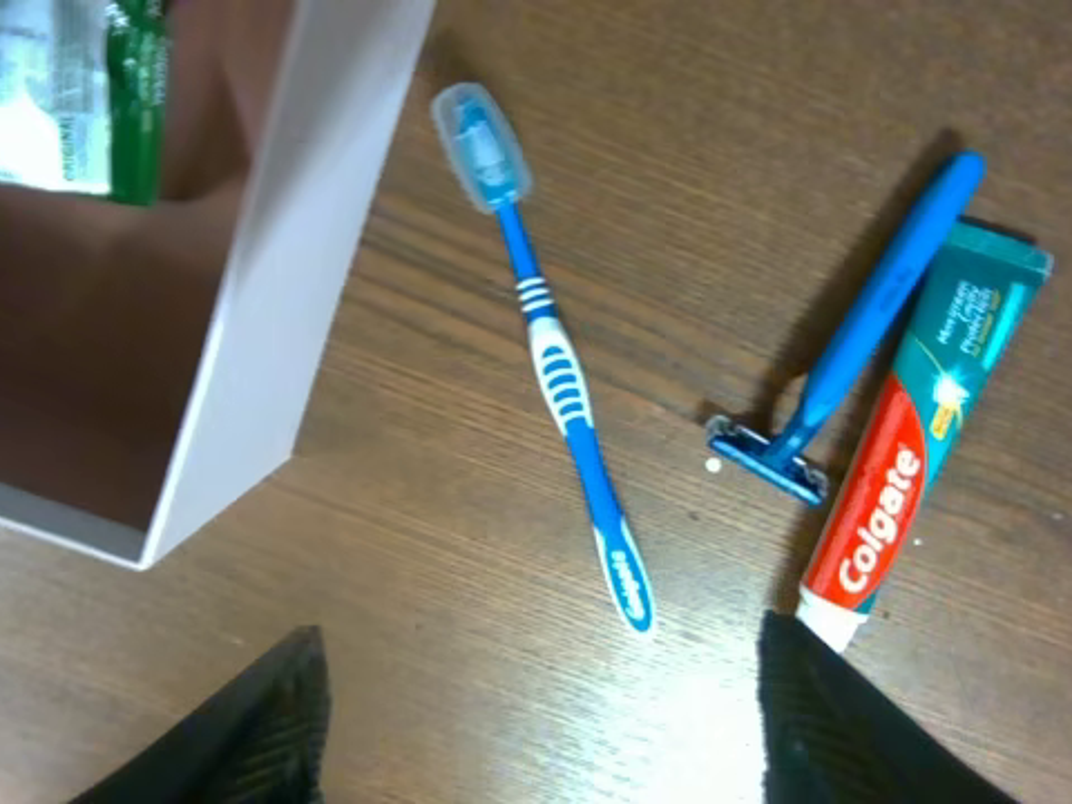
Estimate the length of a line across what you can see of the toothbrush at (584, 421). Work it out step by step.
Real span ≈ 17.8 cm
Endpoints: (459, 86), (654, 607)
Apparent span = √((654 − 459)² + (607 − 86)²) = 556 px
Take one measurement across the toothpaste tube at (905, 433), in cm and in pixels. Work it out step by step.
Real span ≈ 2.4 cm
Endpoints: (871, 415), (946, 454)
Apparent span = √((946 − 871)² + (454 − 415)²) = 85 px
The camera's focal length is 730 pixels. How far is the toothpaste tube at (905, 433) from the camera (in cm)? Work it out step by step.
Distance from the camera = focal length × real span / apparent span = 730 × 2.4 / 85 = 20.6 cm
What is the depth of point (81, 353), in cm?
24.2
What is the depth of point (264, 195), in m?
0.14
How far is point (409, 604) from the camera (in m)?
0.26
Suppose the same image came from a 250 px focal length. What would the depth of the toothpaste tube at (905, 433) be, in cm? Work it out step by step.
Distance from the camera = focal length × real span / apparent span = 250 × 2.4 / 85 = 7.1 cm
